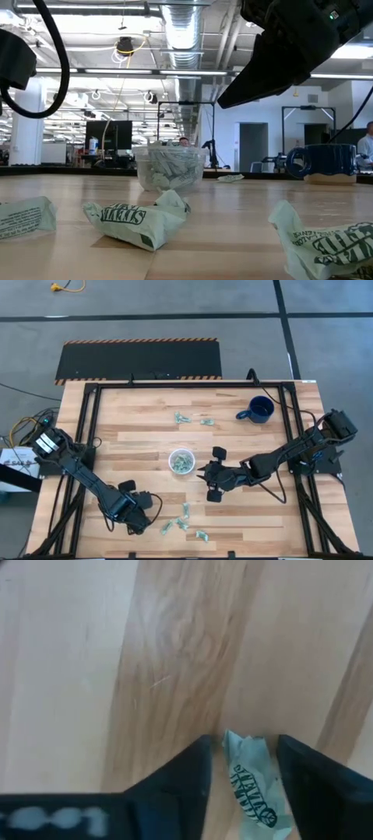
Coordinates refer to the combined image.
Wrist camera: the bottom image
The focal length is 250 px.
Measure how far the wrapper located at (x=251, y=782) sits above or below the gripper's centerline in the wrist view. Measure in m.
down by 0.006 m

